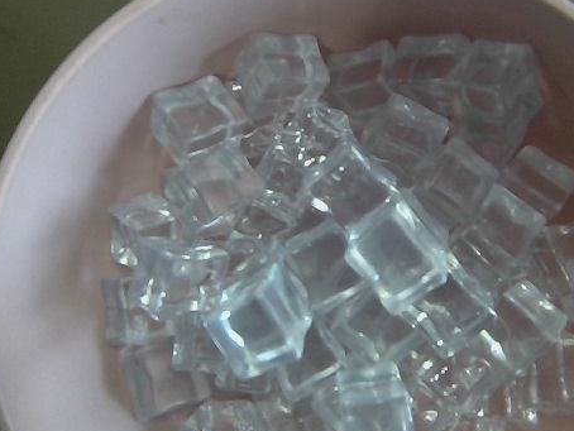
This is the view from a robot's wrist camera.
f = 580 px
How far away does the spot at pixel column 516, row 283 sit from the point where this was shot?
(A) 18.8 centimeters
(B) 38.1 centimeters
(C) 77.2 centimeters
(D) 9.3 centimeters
(A) 18.8 centimeters
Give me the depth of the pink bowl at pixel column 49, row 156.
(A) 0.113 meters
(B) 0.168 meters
(B) 0.168 meters
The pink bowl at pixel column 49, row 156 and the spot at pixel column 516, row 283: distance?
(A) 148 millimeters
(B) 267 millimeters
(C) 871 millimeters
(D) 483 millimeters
(A) 148 millimeters
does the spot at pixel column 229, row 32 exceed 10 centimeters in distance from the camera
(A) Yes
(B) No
(A) Yes
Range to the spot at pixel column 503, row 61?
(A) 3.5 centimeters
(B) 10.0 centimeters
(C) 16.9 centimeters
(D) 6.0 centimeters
(C) 16.9 centimeters
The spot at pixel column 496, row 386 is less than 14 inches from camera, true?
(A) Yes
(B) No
(A) Yes
